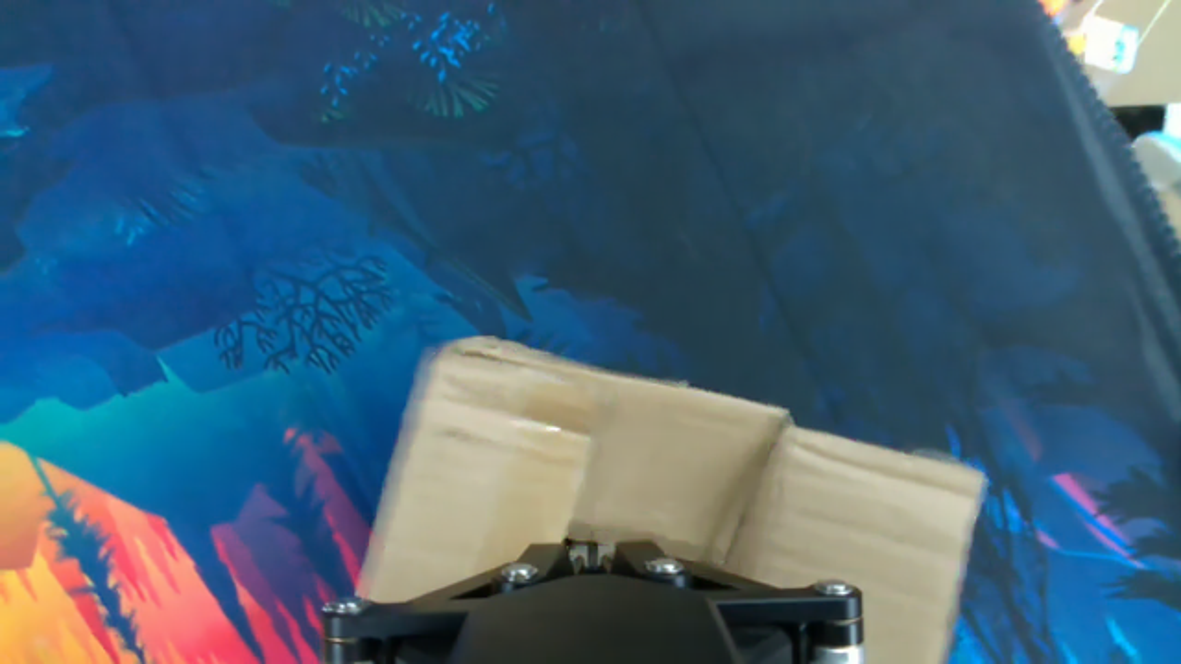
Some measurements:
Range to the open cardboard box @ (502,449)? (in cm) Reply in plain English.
From the viewpoint of this photo, the open cardboard box @ (502,449) is 22 cm away.
